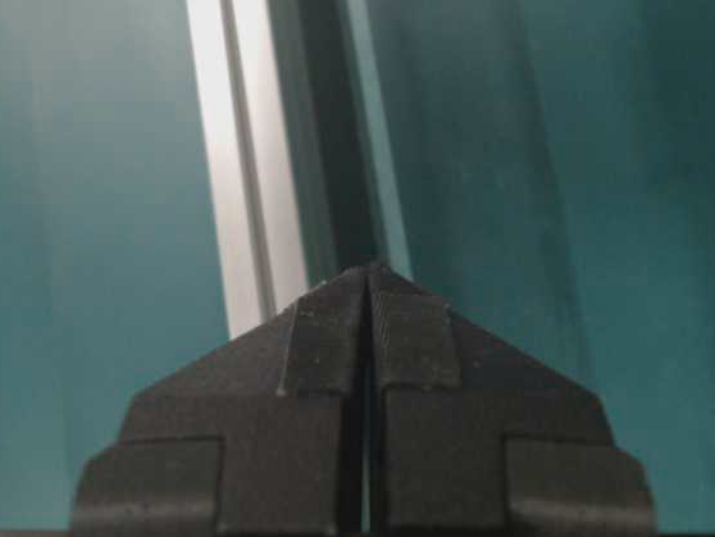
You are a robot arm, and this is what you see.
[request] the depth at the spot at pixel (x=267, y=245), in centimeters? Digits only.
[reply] 27.8
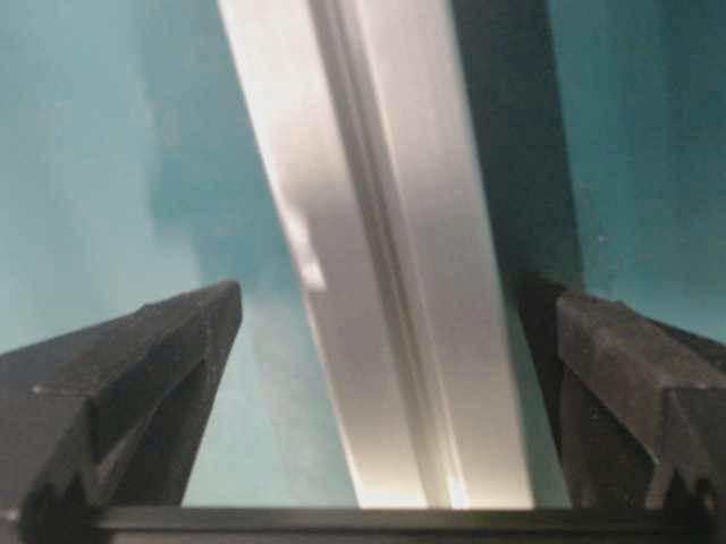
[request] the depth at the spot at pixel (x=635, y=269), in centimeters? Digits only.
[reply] 16.2
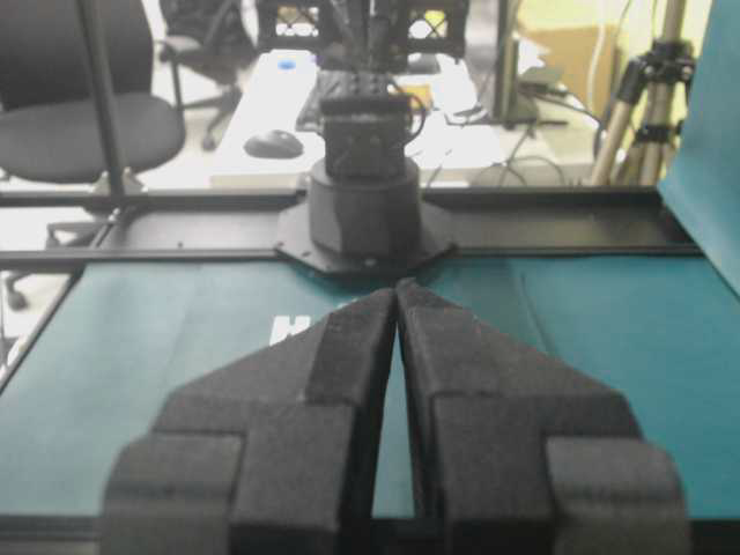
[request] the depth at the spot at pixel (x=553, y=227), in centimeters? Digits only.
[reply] 88.5
